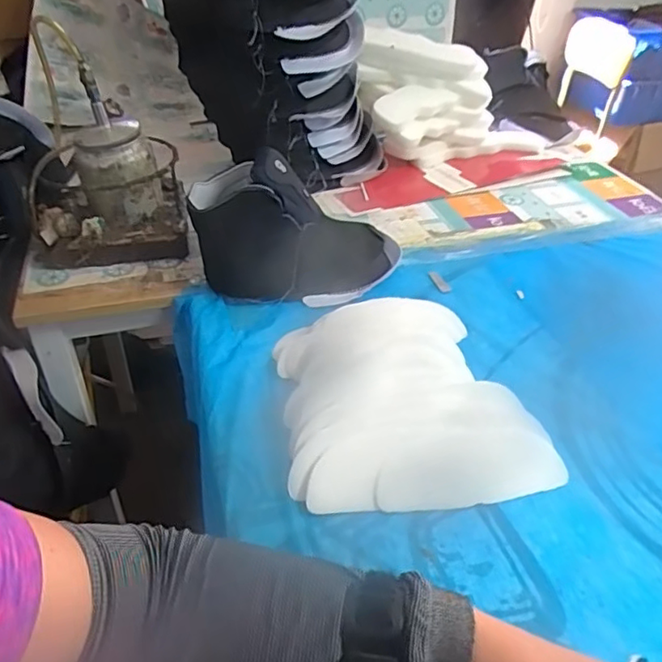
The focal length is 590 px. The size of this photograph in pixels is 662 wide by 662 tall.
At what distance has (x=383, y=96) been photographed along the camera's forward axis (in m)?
1.012

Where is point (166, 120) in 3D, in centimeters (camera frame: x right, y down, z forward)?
(-34.1, -43.6, 119.9)

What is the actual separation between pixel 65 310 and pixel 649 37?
239.9 cm

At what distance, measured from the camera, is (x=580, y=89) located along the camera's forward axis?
7.813 ft

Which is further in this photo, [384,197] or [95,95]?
[384,197]

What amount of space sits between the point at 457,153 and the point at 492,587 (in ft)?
2.848

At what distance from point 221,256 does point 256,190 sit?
9.8cm

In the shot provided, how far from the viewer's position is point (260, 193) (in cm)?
68.3

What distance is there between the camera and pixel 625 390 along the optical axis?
655mm

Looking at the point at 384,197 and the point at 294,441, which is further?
the point at 384,197

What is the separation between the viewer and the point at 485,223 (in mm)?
945

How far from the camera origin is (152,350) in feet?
5.264

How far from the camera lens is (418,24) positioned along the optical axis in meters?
1.120

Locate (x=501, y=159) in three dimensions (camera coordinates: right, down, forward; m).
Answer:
(0.334, -0.338, 1.162)

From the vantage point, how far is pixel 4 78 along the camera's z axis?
1.337m

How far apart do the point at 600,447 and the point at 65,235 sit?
2.233ft

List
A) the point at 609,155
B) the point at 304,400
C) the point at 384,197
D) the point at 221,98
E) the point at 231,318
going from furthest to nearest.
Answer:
the point at 609,155, the point at 384,197, the point at 221,98, the point at 231,318, the point at 304,400

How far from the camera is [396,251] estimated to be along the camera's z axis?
31.57 inches

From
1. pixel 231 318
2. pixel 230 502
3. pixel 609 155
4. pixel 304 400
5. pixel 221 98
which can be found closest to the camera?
pixel 230 502

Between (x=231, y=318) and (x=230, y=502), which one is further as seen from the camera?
(x=231, y=318)

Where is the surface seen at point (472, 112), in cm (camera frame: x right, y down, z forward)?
(26.4, -41.0, 110.3)

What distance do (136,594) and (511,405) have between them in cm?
36.2

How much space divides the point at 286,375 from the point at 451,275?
30.3 centimetres
